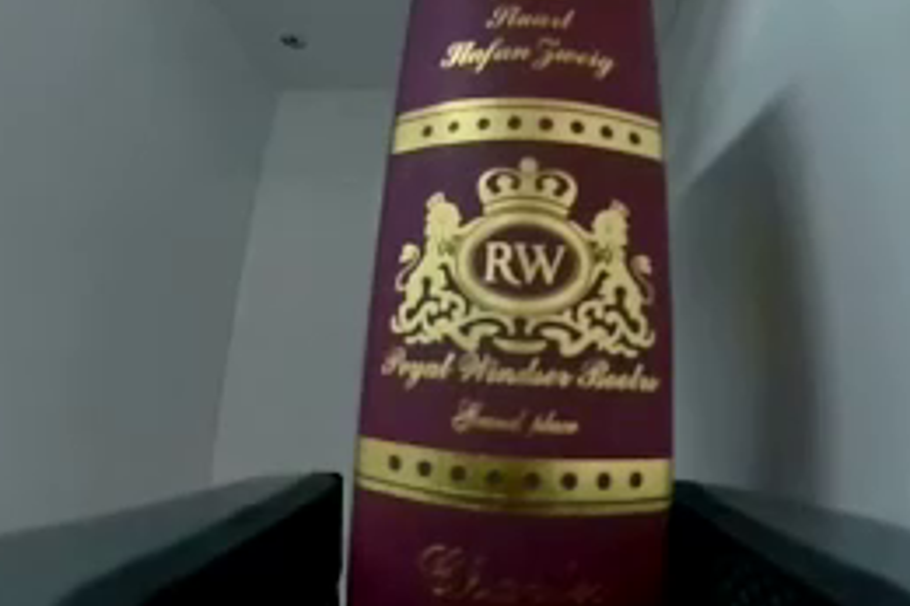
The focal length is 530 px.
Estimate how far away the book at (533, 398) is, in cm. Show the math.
True size ~ 4.4 cm
Endpoints: (363, 389), (671, 407)
Size in the image = sqrt((671 - 363)**2 + (407 - 389)**2) = 309 px
Depth = focal length * true size / size in the image = 530 * 4.4 / 309 = 7.5 cm
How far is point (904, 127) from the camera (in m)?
0.09
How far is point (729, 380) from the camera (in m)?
0.16
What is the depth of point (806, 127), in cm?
12.5
